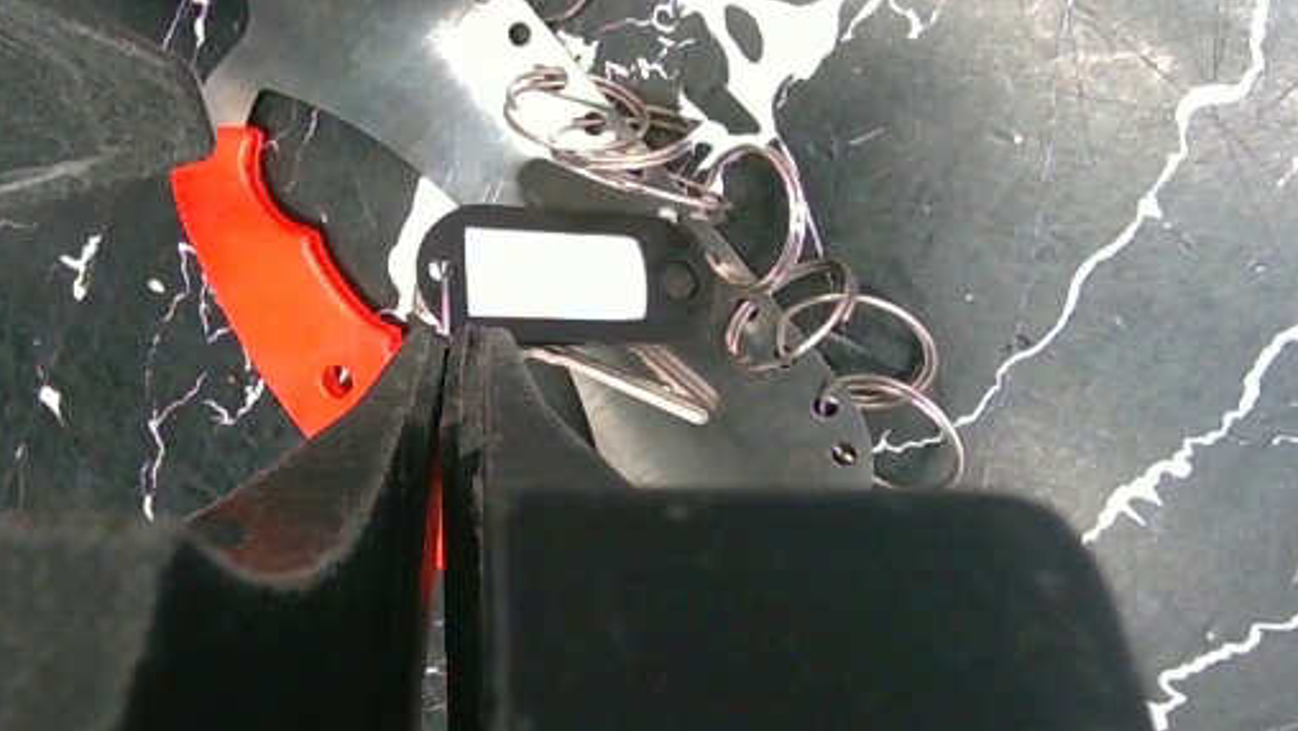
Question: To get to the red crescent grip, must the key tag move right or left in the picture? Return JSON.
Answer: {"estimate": "left"}

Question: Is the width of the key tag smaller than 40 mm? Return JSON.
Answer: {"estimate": true}

